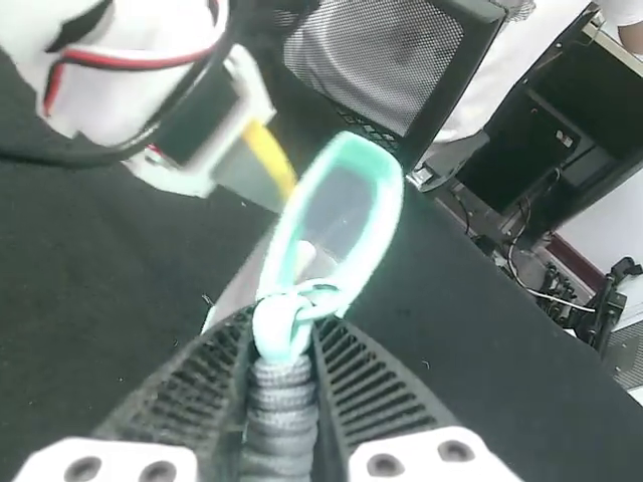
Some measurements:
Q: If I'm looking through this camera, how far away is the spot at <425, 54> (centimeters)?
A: ~66 centimeters.
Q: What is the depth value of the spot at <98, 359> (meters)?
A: ~0.31 meters.
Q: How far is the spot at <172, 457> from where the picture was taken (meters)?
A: ~0.07 meters.
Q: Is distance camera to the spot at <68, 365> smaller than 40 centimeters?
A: Yep.
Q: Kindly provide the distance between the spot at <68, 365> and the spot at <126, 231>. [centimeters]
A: ~11 centimeters.
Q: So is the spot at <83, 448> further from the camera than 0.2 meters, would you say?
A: Nope.
